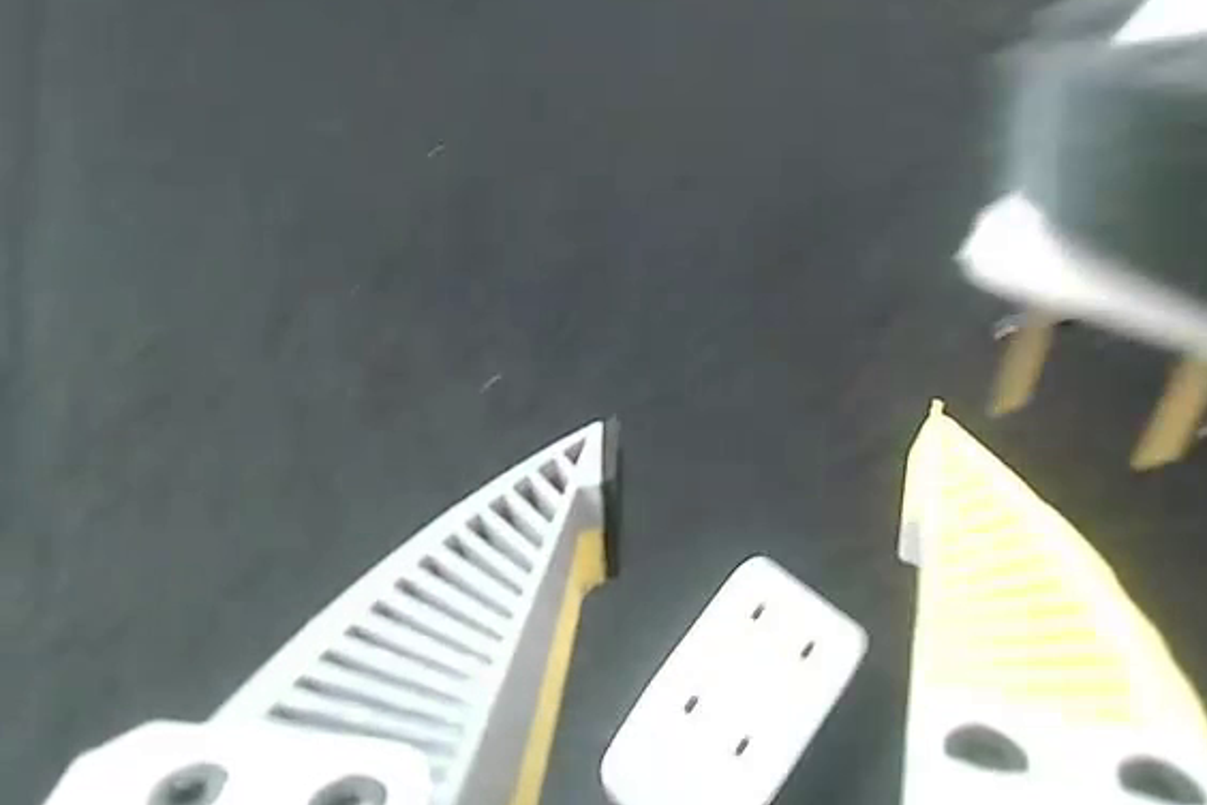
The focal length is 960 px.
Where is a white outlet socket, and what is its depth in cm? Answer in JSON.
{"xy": [732, 699], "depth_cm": 22.9}
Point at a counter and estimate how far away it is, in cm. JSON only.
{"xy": [324, 208], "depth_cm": 37.7}
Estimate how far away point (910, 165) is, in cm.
33.9
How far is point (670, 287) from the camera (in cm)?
32.0
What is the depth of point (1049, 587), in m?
0.095
